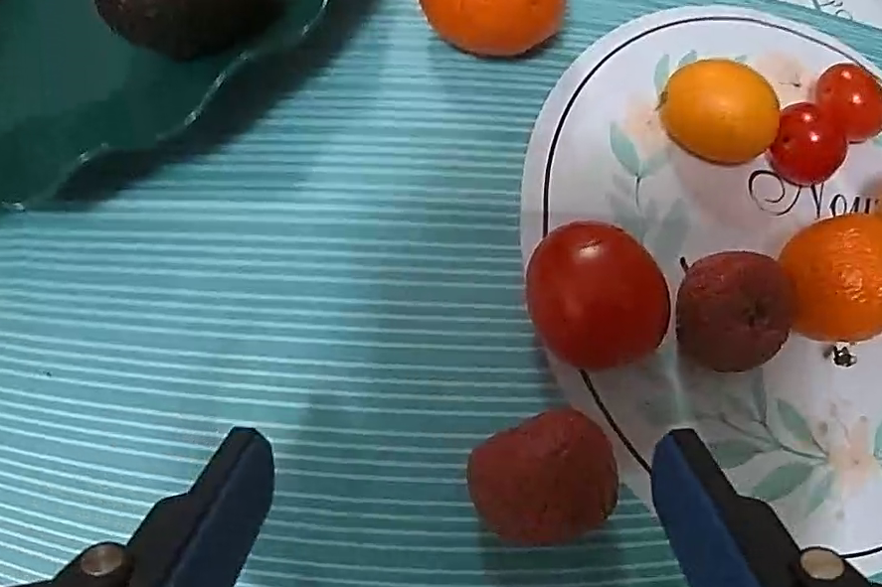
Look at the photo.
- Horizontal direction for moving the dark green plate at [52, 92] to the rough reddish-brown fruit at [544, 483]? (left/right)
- Right.
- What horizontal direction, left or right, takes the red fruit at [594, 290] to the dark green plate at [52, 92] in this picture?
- Left.
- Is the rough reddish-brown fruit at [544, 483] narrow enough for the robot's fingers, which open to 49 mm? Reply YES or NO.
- YES.
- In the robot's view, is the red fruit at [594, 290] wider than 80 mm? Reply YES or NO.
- NO.
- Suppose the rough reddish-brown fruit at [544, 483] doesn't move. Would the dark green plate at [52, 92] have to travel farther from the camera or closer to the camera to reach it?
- Closer.
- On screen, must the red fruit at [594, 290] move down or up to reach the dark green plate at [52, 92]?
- Up.
